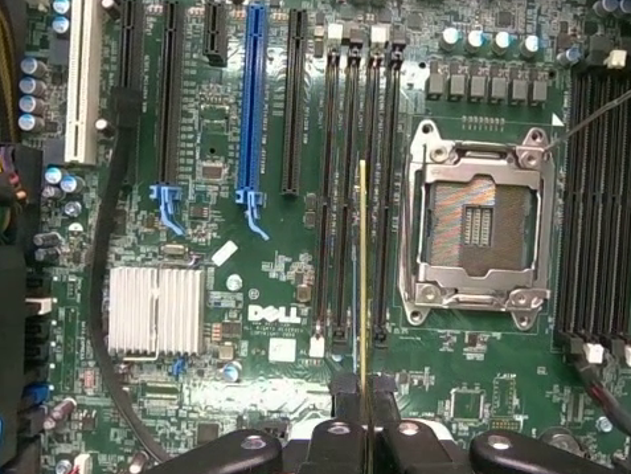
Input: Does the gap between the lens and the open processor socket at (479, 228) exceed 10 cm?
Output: yep
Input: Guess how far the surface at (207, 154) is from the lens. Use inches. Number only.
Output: 10.3
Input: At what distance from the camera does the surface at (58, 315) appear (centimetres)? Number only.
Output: 26.7
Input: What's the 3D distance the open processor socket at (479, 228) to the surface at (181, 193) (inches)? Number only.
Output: 5.9
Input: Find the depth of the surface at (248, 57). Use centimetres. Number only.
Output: 25.5
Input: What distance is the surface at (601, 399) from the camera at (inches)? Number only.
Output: 9.3
